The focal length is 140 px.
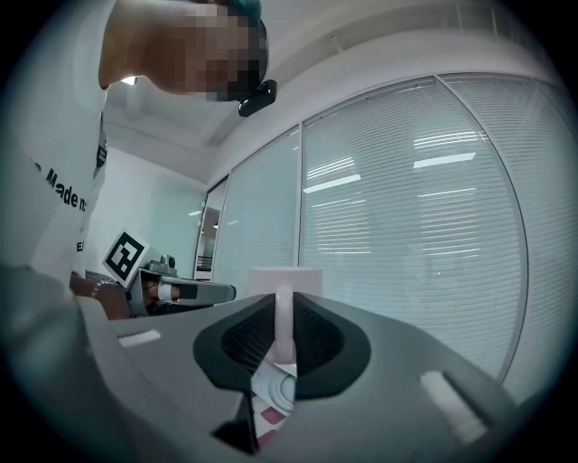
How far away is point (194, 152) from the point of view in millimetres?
2389

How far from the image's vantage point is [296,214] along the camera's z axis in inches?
35.15

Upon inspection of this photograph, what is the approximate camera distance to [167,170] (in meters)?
1.932

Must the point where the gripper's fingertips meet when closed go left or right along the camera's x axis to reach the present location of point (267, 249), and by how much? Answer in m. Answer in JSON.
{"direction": "left", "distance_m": 0.153}

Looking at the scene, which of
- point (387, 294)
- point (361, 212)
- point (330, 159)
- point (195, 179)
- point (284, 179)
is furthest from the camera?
point (195, 179)

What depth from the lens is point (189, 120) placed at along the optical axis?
199.7 centimetres

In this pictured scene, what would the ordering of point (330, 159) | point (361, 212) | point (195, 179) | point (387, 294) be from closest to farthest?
point (387, 294) < point (361, 212) < point (330, 159) < point (195, 179)

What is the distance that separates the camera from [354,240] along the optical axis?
25.47 inches

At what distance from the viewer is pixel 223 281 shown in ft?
4.384

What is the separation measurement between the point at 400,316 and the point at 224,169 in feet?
8.654

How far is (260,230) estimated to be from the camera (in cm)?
108.1

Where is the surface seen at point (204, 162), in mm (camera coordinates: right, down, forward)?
(-1878, -1479, 2558)

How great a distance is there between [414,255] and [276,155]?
4.197ft

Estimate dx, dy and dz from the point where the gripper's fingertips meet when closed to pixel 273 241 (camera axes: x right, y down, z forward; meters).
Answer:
(-0.110, 0.037, 0.860)

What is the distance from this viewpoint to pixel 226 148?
7.719ft

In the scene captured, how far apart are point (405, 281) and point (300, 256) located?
0.541m

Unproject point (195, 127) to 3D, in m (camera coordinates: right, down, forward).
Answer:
(-2.015, -2.191, 2.172)

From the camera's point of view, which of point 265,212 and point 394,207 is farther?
point 265,212

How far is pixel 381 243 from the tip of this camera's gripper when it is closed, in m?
0.627

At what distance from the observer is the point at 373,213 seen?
0.611 m

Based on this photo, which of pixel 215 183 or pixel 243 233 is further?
pixel 215 183

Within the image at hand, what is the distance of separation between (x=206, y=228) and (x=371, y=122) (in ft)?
9.276

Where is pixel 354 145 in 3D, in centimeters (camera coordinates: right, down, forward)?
(41.2, -53.4, 74.0)

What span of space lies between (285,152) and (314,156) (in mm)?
341

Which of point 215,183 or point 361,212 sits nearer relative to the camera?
point 361,212

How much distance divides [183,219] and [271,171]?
206.5cm

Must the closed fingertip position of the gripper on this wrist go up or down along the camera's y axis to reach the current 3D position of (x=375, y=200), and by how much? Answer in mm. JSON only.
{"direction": "up", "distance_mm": 199}
